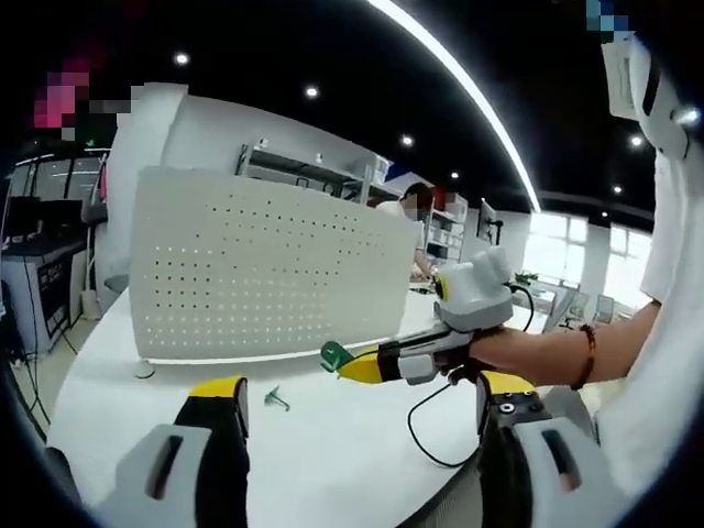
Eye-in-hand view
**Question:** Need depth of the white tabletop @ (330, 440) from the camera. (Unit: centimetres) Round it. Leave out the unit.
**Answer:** 28

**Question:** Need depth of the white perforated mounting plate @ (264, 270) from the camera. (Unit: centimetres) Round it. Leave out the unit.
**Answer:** 43

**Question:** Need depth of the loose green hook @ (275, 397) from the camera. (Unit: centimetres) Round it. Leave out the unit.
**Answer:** 34

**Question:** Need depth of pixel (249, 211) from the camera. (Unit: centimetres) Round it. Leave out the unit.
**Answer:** 39

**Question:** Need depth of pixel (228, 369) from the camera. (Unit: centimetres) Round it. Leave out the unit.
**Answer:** 39

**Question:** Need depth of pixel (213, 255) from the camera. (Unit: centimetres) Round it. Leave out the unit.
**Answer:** 36

